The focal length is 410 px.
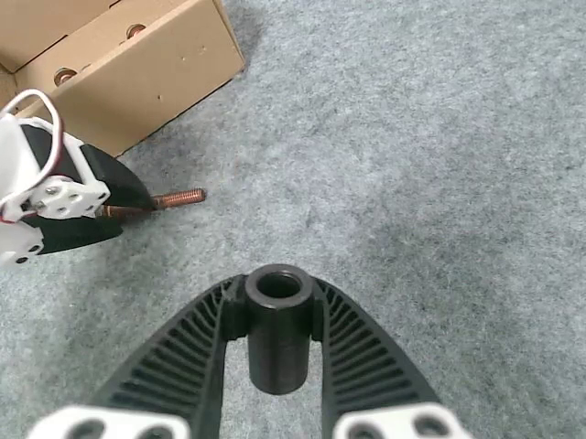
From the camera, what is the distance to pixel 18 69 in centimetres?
40.3

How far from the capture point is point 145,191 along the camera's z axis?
248mm

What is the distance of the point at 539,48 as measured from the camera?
0.268 m

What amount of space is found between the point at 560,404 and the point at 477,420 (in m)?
0.037

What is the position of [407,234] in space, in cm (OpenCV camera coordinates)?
(6.1, 0.9, 23.7)

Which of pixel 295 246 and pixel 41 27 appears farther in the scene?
pixel 41 27

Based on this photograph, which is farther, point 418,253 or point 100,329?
point 100,329

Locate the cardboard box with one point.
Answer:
(137, 73)

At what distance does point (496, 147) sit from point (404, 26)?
0.122 m

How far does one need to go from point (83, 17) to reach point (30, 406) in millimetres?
349

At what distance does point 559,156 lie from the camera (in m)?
0.235

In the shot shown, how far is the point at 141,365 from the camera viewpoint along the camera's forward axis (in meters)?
0.088

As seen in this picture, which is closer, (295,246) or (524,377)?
(524,377)

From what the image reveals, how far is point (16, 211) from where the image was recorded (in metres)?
0.174

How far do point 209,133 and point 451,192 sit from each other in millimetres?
177

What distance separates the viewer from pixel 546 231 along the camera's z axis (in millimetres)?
219

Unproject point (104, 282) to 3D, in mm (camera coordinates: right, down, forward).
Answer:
(-131, 41, 275)

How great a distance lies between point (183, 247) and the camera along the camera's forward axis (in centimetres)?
27.1
